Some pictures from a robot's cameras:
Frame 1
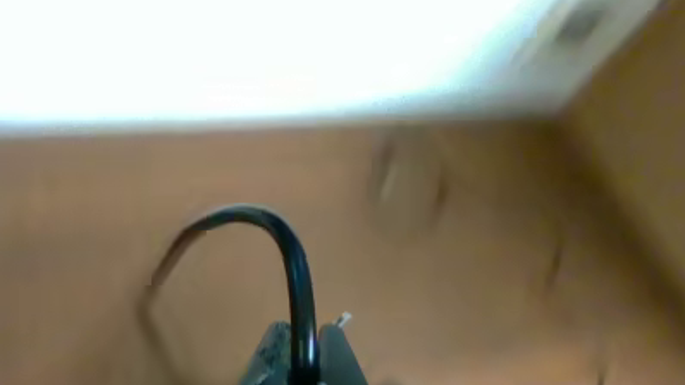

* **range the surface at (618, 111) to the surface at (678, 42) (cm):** 15.6
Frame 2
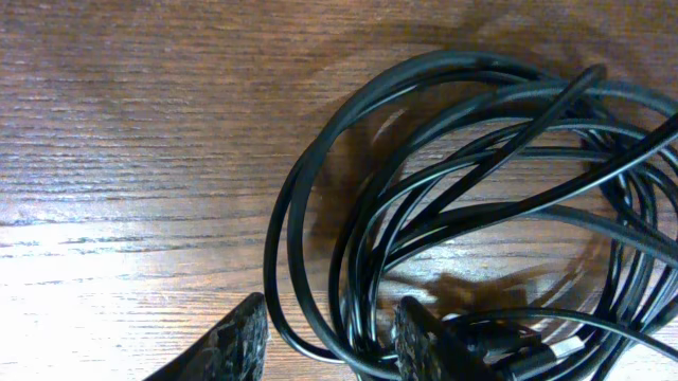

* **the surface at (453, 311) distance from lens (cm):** 12.7
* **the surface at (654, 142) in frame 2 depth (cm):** 7.7
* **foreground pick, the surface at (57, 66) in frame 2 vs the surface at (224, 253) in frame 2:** surface at (57, 66) in frame 2
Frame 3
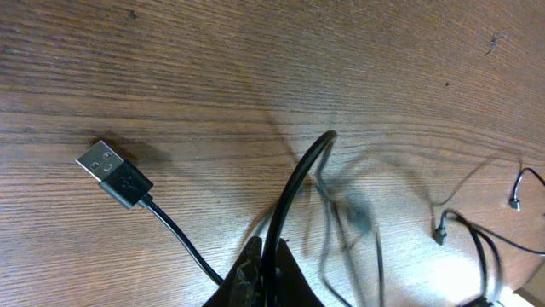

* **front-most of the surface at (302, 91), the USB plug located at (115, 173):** USB plug located at (115, 173)
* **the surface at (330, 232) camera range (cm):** 22.1
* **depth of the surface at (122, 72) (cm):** 10.8
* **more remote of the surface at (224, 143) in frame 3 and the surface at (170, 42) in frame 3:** surface at (224, 143) in frame 3
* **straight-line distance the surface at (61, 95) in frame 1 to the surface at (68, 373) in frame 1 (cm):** 31.2
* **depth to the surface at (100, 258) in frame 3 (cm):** 13.8
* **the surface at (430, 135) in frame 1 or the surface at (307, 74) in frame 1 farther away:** surface at (430, 135) in frame 1
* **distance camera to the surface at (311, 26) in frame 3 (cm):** 13.7
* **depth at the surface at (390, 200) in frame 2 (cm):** 9.7
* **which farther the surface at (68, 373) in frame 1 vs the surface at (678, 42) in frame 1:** surface at (678, 42) in frame 1
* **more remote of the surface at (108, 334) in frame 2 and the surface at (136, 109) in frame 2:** surface at (108, 334) in frame 2
